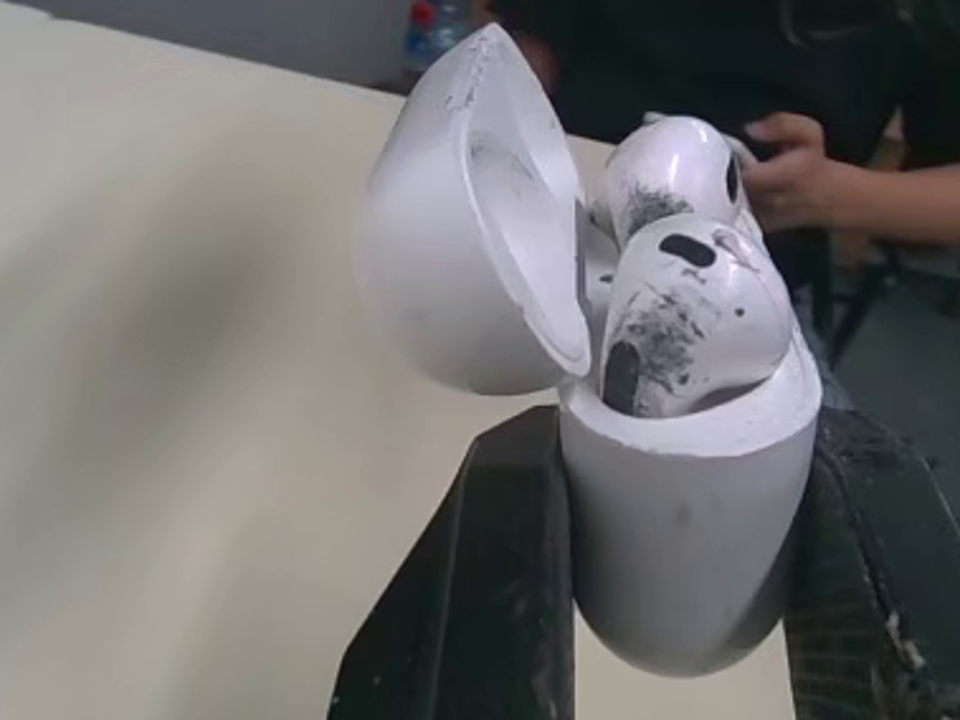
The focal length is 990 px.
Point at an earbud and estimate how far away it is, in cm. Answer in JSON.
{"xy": [700, 310], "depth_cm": 7.0}
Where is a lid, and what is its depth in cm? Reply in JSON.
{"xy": [474, 196], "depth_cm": 6.7}
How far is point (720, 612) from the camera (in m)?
0.077
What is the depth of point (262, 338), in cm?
31.2
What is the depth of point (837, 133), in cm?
86.7
